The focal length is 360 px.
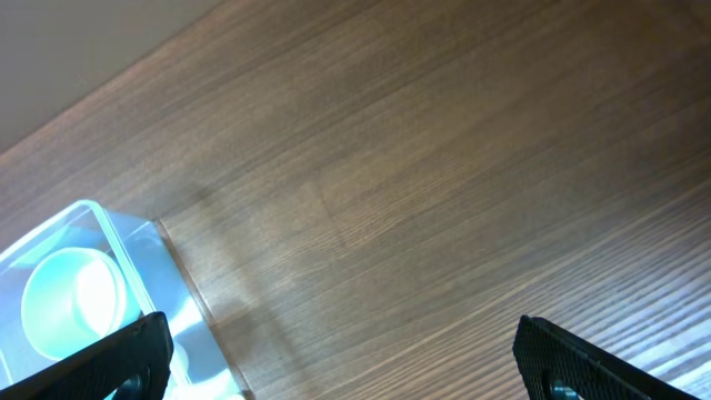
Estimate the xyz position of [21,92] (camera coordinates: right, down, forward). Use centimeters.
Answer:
(-43.1, -13.8, 46.6)

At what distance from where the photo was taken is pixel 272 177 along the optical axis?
0.442 meters

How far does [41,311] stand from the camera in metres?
0.411

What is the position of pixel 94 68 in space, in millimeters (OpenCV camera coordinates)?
(-349, -177, 484)

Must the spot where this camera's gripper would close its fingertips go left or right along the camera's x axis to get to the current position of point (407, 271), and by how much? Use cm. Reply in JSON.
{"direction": "right", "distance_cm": 6.1}

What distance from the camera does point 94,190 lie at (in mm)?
480

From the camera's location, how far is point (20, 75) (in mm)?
445

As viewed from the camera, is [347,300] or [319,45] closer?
[347,300]

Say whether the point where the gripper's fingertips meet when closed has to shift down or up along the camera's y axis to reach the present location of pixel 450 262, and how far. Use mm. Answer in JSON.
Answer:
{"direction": "down", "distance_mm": 35}

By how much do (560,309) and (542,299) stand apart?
1.9 cm

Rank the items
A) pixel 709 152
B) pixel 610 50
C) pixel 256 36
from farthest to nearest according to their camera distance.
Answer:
pixel 256 36, pixel 610 50, pixel 709 152

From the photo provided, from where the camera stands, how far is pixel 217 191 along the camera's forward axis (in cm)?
45.1

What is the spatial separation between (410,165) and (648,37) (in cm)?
29.8

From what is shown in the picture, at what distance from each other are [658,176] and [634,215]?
48 mm

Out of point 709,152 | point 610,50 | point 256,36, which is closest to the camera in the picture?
point 709,152

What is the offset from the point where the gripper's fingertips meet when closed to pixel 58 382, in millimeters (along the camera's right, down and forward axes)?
(-48, -5, -36)

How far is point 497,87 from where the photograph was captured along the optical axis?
0.415m

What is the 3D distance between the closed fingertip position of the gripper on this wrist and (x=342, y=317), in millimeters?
321

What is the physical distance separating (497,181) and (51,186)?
58.3 cm

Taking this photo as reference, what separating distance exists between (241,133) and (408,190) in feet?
0.730

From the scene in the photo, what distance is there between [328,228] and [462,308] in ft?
0.561

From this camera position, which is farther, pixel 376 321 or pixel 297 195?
pixel 297 195

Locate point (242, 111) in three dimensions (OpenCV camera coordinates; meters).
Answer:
(-0.141, -0.112, 0.464)

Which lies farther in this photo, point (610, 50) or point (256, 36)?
point (256, 36)

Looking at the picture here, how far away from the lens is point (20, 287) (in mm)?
415

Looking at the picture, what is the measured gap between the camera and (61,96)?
496 mm

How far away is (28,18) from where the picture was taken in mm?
396
